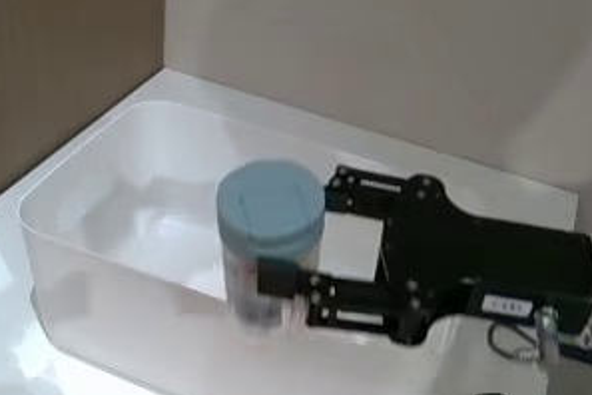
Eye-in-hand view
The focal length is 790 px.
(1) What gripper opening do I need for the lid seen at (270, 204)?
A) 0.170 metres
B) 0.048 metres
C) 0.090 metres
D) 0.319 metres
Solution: B
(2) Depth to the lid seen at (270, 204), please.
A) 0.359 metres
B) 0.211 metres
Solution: A
